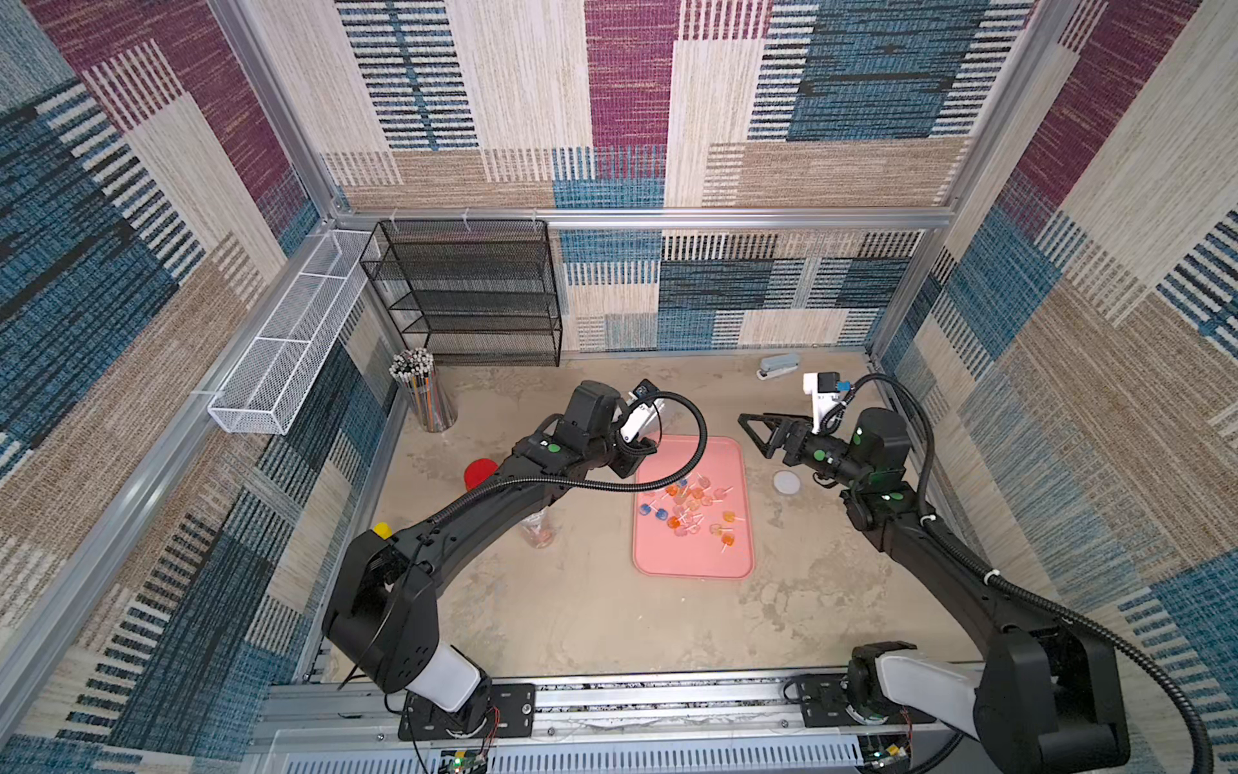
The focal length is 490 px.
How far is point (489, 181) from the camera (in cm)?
91.7
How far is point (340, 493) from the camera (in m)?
0.976
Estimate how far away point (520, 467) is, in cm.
57.9
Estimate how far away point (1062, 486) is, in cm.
74.6
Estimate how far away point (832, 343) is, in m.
1.276
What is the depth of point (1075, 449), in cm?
72.2
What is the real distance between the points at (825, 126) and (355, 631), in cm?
99.8
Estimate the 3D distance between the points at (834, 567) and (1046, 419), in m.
0.413
